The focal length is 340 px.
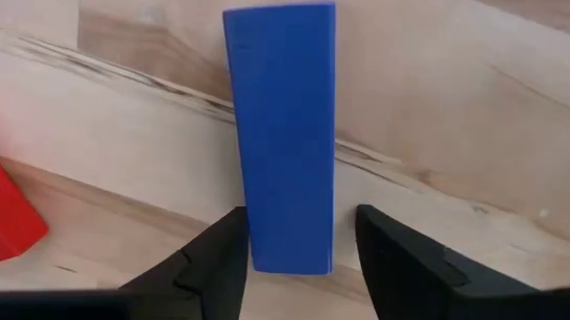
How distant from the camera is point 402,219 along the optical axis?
10.1cm

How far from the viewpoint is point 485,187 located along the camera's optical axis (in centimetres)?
9.4

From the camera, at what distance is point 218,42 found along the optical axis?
3.31 inches

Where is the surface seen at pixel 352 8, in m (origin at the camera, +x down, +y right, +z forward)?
(-0.035, 0.015, 0.078)

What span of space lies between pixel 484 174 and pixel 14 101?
0.136 m

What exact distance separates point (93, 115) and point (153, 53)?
0.027 meters

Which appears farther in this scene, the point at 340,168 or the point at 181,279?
the point at 340,168

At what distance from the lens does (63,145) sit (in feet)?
0.332

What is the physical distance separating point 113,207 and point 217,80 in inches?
2.26

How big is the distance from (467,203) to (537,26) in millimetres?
47

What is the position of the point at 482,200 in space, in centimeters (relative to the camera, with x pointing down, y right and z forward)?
(1.1, 5.6, 9.6)

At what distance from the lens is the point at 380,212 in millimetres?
99

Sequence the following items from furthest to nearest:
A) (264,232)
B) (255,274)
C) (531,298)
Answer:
(255,274), (264,232), (531,298)

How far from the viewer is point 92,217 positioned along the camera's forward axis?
0.367 feet

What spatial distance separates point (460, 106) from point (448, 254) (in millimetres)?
37

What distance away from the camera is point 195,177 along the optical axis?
0.333 feet

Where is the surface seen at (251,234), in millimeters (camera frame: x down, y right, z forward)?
(21, -10, 95)

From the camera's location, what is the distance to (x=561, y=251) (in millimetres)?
101

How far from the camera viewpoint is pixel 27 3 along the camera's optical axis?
8.4cm

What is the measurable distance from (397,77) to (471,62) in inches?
0.67

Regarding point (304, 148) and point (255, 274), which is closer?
point (304, 148)

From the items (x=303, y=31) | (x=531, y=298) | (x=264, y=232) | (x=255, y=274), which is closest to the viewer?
(x=531, y=298)

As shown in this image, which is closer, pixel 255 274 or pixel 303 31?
pixel 303 31
